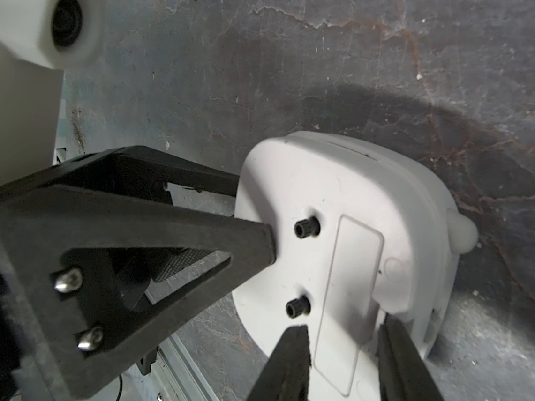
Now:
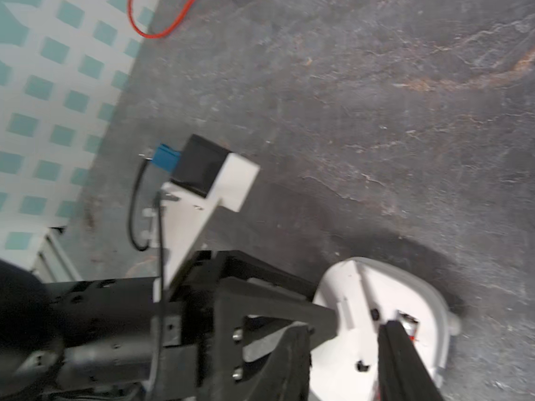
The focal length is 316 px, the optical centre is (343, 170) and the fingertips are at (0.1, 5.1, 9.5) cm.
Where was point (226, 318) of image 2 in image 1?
[19, 259]
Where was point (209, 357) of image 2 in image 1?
[15, 324]
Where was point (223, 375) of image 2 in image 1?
[53, 349]
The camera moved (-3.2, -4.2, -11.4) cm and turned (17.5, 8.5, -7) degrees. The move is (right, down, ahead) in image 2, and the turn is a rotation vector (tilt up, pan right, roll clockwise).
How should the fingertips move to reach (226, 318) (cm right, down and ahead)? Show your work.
Same point in image 1: (19, 259)
Lens distortion: small
With the camera's turn undone = (19, 259) rotated by (-17.5, -8.5, 7) degrees = (-178, 349)
Parallax in x = -178 - 226 = -404 px
Pixels from centre = -178 - 343 = -521 px
Depth = (focal length · move right - pixels from centre · move ahead) / parallax = (316 · (-3.2) - (-521) · (-11.4)) / (-404) = (-1011.2 - 5939.4) / (-404) = -6950.6 / (-404) = 17.2 cm
Right of the camera ≈ -6.4 cm
Down from the camera ≈ 7.5 cm
Offset = (right, down, depth) - fingertips = (-6.4, 7.5, 17.2) - (0.1, 5.1, 9.5) = (-6.5, 2.4, 7.7) cm
Between the fingers? no
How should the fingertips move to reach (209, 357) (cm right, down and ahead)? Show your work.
Same point in image 1: (15, 324)
Lens distortion: small
With the camera's turn undone = (15, 324) rotated by (-17.5, -8.5, 7) degrees = (-245, 458)
Parallax in x = -245 - 209 = -454 px
Pixels from centre = -245 - 343 = -588 px
Depth = (focal length · move right - pixels from centre · move ahead) / parallax = (316 · (-3.2) - (-588) · (-11.4)) / (-454) = (-1011.2 - 6703.2) / (-454) = -7714.4 / (-454) = 17.0 cm
Right of the camera ≈ -7.2 cm
Down from the camera ≈ 9.4 cm
Offset = (right, down, depth) - fingertips = (-7.2, 9.4, 17.0) - (0.1, 5.1, 9.5) = (-7.3, 4.3, 7.5) cm
Between the fingers? no
